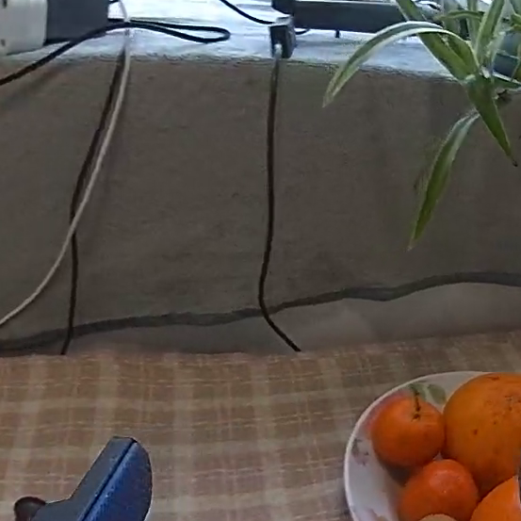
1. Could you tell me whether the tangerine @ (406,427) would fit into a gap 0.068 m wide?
Yep
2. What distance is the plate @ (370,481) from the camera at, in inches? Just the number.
11.2
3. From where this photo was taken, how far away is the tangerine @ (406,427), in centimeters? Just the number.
28.6
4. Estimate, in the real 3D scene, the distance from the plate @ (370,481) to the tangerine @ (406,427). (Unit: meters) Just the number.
0.034
